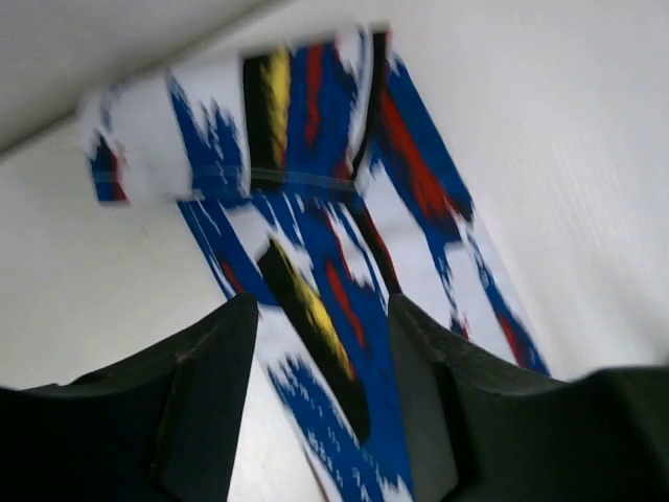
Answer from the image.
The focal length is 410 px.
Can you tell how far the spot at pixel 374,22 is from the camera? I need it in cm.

24.6 cm

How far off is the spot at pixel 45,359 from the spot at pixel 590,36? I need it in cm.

40.5 cm

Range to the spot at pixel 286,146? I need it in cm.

25.1 cm

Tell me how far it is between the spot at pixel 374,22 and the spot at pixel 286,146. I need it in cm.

9.2 cm

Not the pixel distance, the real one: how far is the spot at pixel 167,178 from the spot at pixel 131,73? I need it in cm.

6.3 cm

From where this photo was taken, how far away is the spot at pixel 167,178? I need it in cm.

24.6 cm

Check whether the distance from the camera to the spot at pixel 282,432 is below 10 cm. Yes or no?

no

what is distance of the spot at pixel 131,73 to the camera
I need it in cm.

23.7 cm

